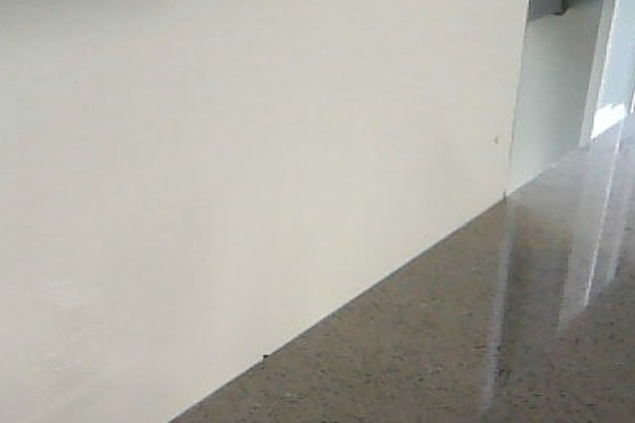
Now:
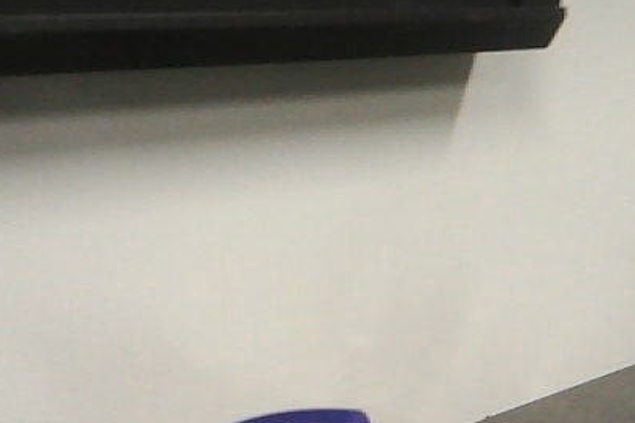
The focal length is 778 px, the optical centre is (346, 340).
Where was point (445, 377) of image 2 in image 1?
[205, 320]
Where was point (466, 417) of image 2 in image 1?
[239, 363]
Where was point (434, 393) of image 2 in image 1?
[193, 344]
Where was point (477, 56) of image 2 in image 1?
out of view
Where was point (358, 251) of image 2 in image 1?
[41, 162]
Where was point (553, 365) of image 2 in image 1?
[331, 276]
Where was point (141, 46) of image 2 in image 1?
out of view
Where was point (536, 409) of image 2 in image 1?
[320, 334]
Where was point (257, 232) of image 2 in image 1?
out of view
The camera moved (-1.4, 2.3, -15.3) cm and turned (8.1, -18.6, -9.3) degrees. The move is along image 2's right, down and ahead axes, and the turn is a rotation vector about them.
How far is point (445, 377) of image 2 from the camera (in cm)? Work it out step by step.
Same point in image 1: (205, 320)
Lens distortion: small
Corrected for the turn = (205, 320) rotated by (-8.1, 18.6, 9.3) degrees = (455, 429)
Shift in y = 429 - 377 = 52 px
Pixels from centre = 429 - 340 = 89 px
Depth = (focal length * move down - pixels from centre * move ahead) / shift = (778 * 2.3 - 89 * (-15.3)) / 52 = (1789.4 - (-1361.7)) / 52 = 3151.1 / 52 = 60.6 cm
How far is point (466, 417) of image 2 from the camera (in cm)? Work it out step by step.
Same point in image 1: (239, 363)
Lens distortion: small
Corrected for the turn = (239, 363) rotated by (-8.1, 18.6, 9.3) degrees = (482, 478)
Shift in y = 478 - 417 = 61 px
Pixels from centre = 478 - 340 = 138 px
Depth = (focal length * move down - pixels from centre * move ahead) / shift = (778 * 2.3 - 138 * (-15.3)) / 61 = (1789.4 - (-2111.4)) / 61 = 3900.8 / 61 = 63.9 cm
